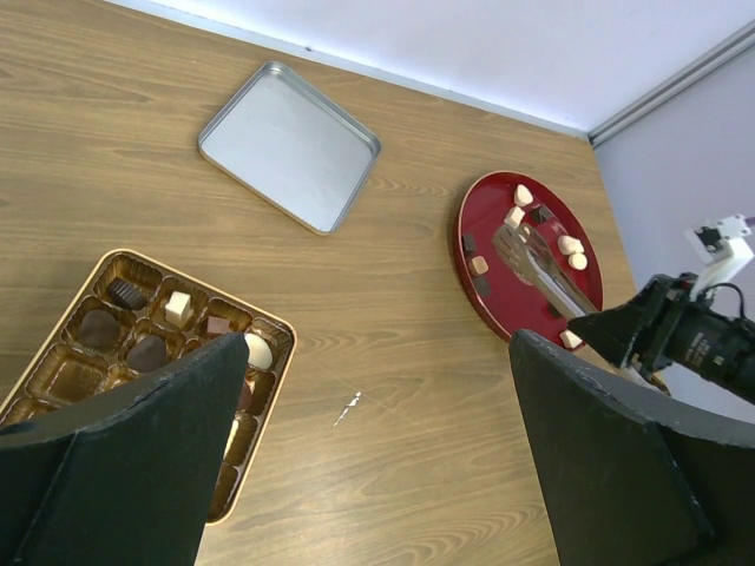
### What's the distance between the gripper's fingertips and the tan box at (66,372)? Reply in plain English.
I estimate 344 mm.

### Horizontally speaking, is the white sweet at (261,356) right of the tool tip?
No

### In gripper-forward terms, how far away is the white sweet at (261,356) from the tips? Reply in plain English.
148 mm or so.

